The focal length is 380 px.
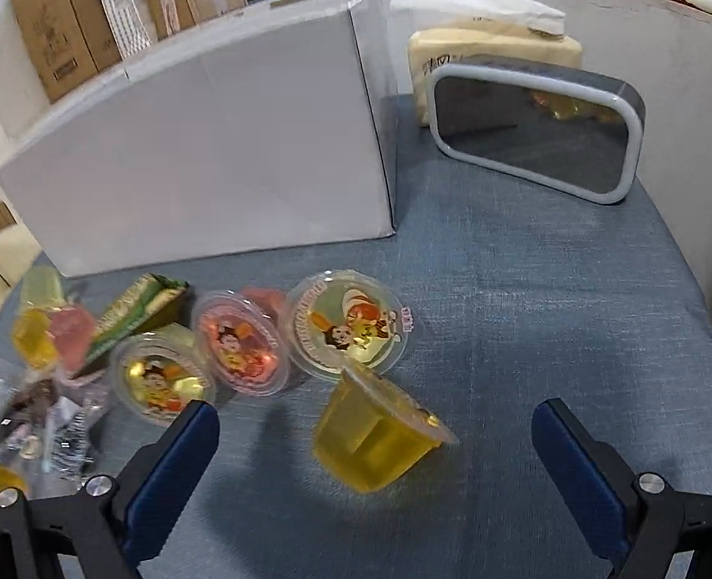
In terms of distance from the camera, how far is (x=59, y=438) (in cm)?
13.6

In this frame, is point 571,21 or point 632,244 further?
point 571,21

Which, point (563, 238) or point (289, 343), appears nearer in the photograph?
point (289, 343)

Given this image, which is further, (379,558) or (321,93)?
(321,93)

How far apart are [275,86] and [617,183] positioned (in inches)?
7.14

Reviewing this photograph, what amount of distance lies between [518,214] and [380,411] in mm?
147

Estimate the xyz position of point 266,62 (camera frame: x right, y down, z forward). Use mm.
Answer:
(-38, -93, 133)

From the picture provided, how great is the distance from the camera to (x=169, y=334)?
0.140 metres

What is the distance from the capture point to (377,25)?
20.1 cm

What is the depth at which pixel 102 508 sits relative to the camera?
0.182ft

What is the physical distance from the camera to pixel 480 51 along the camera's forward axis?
223mm

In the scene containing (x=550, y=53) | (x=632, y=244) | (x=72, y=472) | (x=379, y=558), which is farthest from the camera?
(x=550, y=53)

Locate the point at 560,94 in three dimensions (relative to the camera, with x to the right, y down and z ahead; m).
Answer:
(0.106, -0.103, 0.160)

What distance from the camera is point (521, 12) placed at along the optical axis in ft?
0.638

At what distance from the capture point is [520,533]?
0.094 meters

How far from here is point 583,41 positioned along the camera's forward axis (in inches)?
12.41

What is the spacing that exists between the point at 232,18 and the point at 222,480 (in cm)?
50.5

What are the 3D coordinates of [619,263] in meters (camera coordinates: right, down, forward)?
(0.130, -0.013, 0.156)

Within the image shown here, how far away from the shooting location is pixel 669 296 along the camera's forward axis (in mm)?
136

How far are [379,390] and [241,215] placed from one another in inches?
5.22

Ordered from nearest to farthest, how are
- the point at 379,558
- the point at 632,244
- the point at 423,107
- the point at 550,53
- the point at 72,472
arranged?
the point at 379,558 < the point at 72,472 < the point at 632,244 < the point at 550,53 < the point at 423,107

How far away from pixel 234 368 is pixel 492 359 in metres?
0.100

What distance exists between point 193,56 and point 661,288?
9.38 inches
